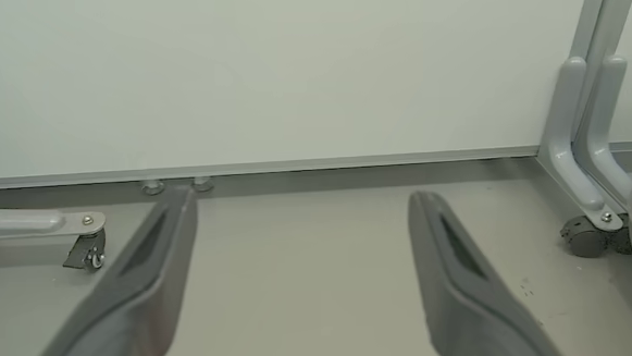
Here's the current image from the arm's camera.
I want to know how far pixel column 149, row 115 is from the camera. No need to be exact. That's 79 centimeters.
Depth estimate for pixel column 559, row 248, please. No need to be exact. I'd estimate 82 centimeters.
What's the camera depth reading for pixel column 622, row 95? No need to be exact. Looks like 89 centimeters.
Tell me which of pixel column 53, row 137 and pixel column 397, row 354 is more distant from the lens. Looks like pixel column 53, row 137.
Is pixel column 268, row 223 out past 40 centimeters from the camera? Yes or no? yes
